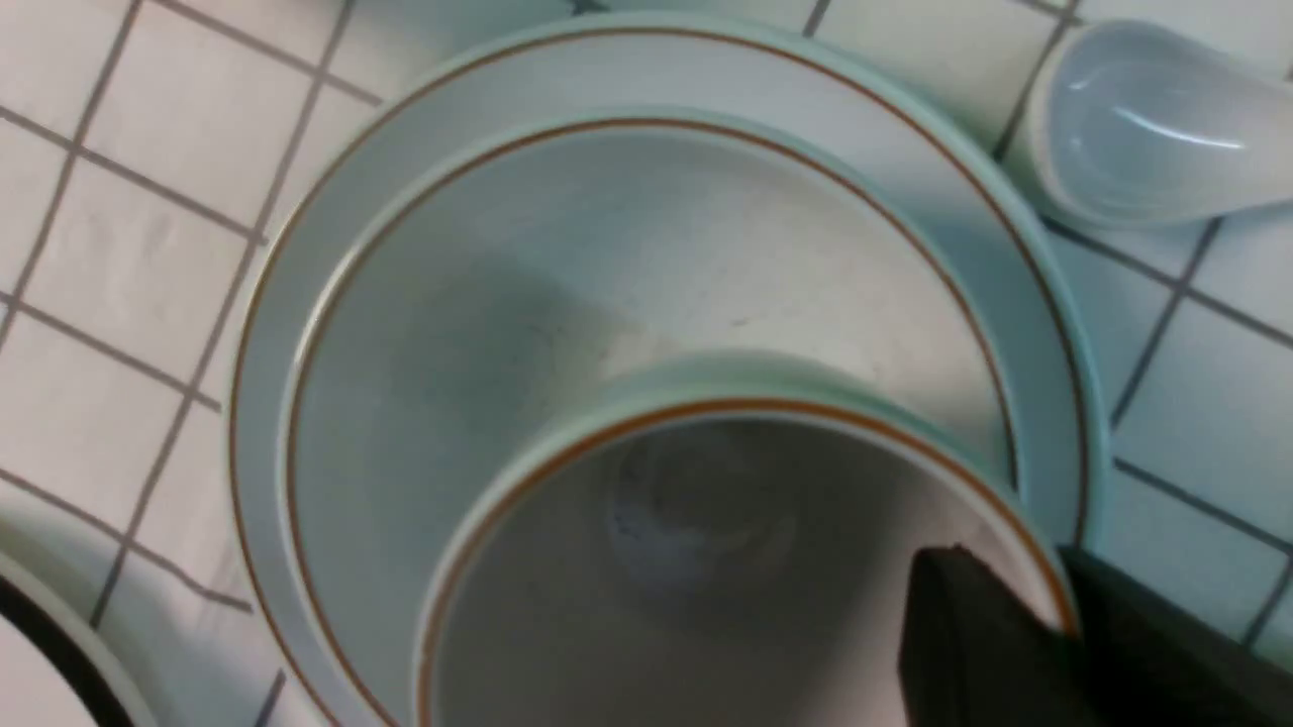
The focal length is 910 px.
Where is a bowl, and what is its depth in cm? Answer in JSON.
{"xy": [606, 252], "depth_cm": 20.4}
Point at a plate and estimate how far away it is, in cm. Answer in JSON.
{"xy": [707, 72], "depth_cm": 19.3}
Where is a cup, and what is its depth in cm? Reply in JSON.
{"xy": [707, 565], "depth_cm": 18.6}
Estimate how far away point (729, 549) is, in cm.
18.7
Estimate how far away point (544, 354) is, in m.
0.21
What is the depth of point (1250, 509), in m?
0.20
